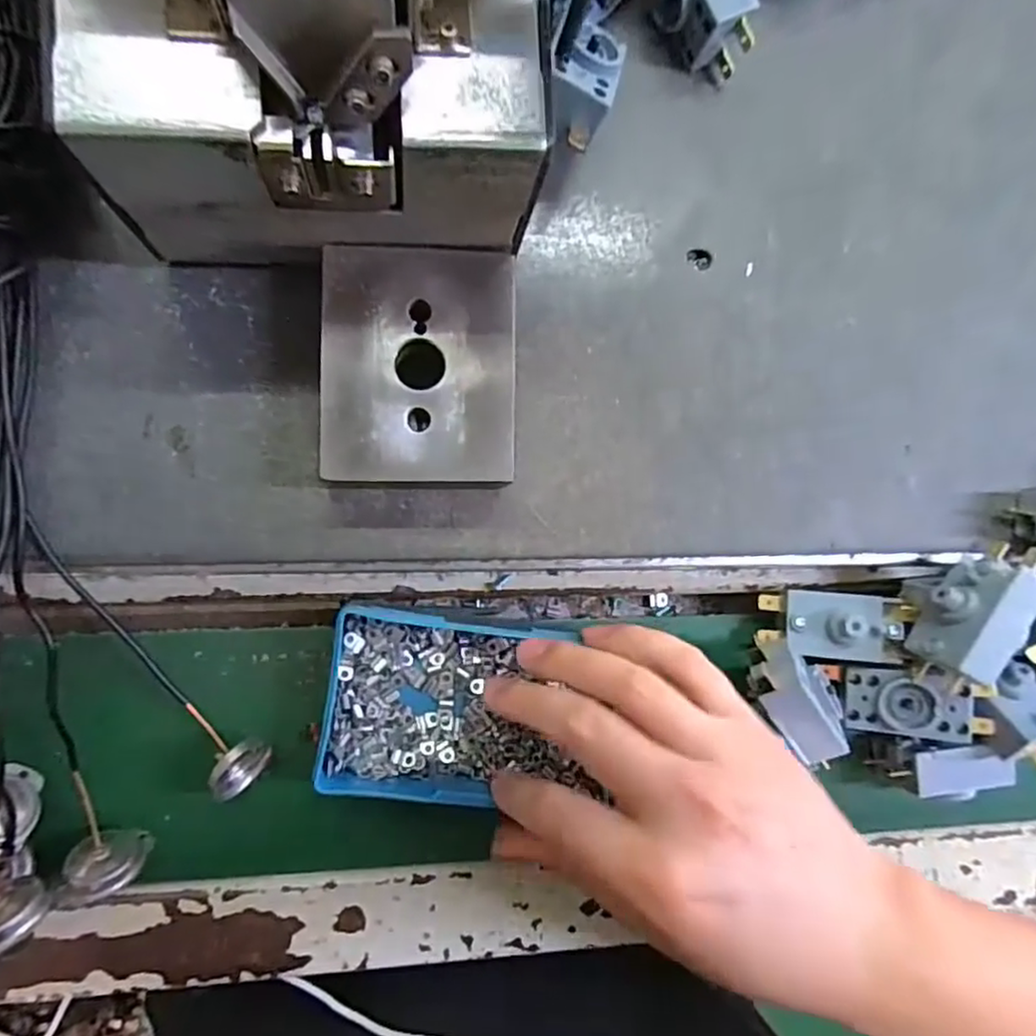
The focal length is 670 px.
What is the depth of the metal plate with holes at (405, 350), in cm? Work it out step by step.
Endpoints: (417, 248), (417, 483)
True size ≈ 8.4 cm
Size in pixels = 483 - 248 = 235 px
Distance from the camera = focal length × true size / size in pixels = 670 × 8.4 / 235 = 23.9 cm
